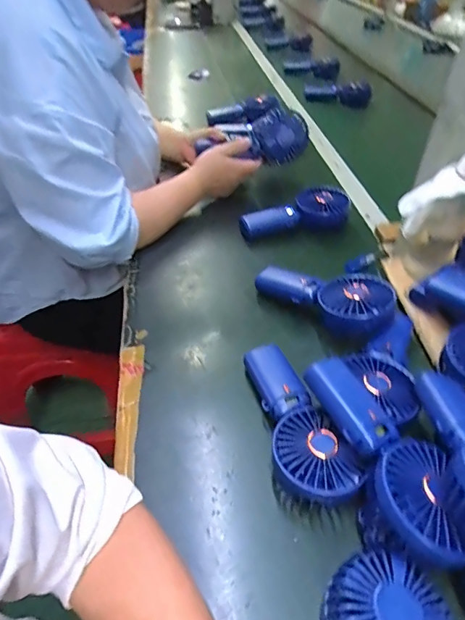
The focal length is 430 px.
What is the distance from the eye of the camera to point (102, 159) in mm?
567

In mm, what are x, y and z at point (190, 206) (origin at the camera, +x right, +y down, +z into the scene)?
(-71, -173, 713)

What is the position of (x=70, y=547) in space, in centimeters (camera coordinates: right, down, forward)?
(-10.6, 15.5, 28.0)

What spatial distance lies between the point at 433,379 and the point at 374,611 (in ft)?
0.681

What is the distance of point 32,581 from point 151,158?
0.585 meters

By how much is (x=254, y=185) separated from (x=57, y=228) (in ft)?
1.173

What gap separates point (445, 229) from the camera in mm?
531

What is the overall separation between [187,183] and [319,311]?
1.065ft

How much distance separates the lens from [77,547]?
0.929 feet

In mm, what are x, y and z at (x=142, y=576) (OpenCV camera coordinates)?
(-60, 176, 283)

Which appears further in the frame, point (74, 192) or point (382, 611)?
point (74, 192)

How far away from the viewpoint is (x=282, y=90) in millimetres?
1222

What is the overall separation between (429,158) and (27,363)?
2.614 feet

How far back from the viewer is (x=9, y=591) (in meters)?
0.255

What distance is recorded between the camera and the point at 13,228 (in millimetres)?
653

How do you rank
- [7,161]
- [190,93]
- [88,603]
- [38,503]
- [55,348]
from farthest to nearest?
[190,93] > [55,348] > [7,161] > [88,603] > [38,503]

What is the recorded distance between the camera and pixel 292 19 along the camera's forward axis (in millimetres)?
1975

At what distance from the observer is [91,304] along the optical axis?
756mm

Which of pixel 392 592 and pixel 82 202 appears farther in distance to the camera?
pixel 82 202

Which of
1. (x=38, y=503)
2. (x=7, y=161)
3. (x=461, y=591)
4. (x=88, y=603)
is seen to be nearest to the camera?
(x=38, y=503)

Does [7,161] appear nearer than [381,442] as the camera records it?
No

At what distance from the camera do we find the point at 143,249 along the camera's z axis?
0.642 m

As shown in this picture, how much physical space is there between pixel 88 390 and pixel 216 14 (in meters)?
1.951
